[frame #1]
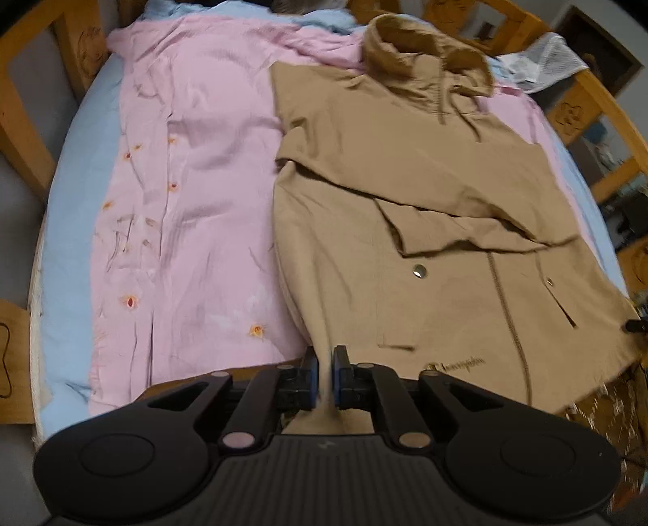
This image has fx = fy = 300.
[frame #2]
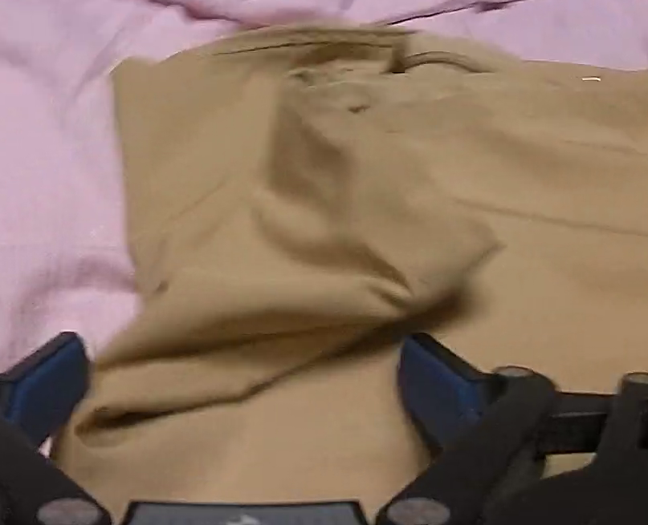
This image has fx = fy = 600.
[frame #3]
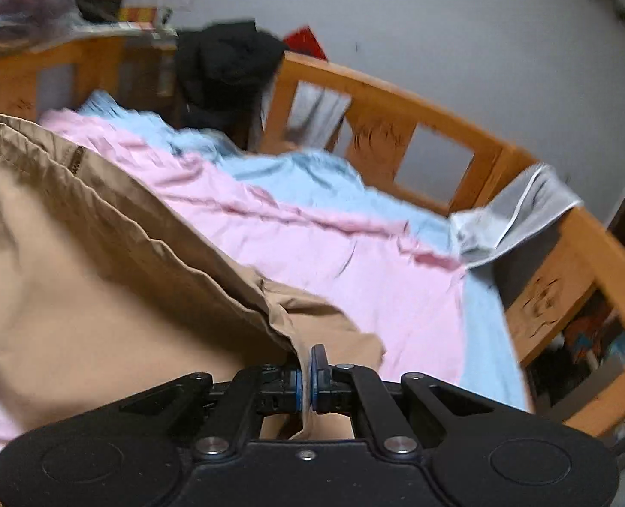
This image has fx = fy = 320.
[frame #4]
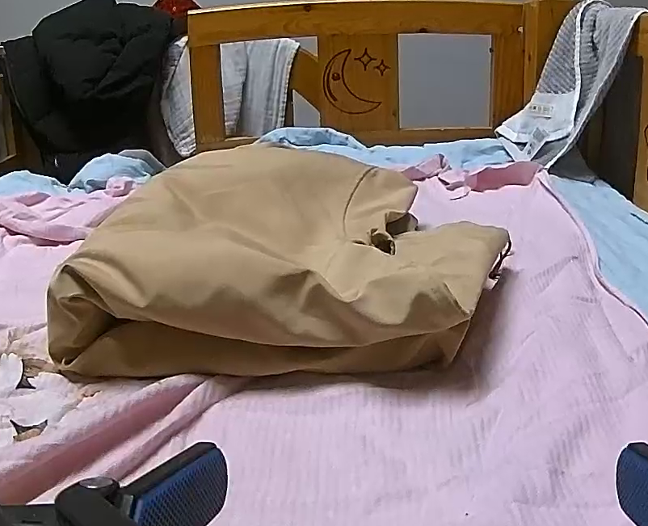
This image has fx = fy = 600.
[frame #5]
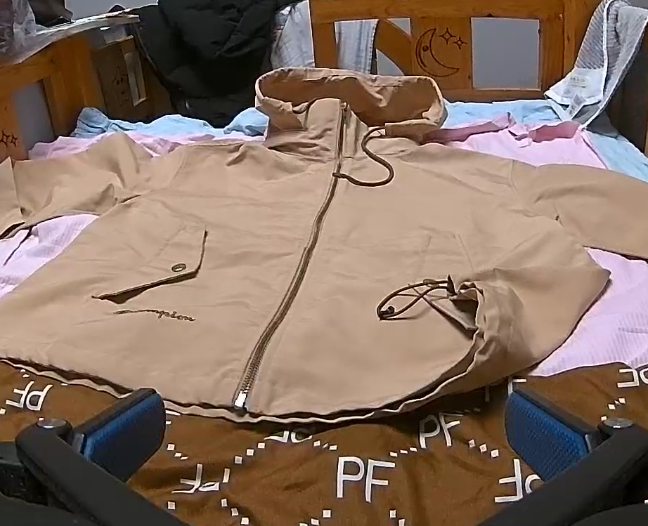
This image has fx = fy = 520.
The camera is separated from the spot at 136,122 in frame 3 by 64.8 centimetres.
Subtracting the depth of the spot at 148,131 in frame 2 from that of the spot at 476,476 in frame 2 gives -20.3 centimetres.
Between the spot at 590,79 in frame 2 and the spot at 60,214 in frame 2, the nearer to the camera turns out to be the spot at 60,214 in frame 2.
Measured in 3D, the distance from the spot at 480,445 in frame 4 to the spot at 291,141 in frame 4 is 69.3 centimetres.
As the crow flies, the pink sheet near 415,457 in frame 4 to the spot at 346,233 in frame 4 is 23.5 centimetres.
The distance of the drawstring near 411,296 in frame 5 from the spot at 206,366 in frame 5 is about 18.8 centimetres.
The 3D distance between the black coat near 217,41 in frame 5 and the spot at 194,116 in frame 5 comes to 20.9 centimetres.
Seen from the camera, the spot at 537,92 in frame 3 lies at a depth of 171.7 centimetres.
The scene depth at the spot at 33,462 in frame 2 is 6.8 centimetres.
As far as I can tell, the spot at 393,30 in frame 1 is 39.1 centimetres from the camera.
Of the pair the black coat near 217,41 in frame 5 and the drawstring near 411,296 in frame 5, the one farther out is the black coat.
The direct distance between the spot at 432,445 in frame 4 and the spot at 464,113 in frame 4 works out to 235.6 centimetres.
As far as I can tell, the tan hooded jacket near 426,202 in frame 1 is 33.0 centimetres from the camera.
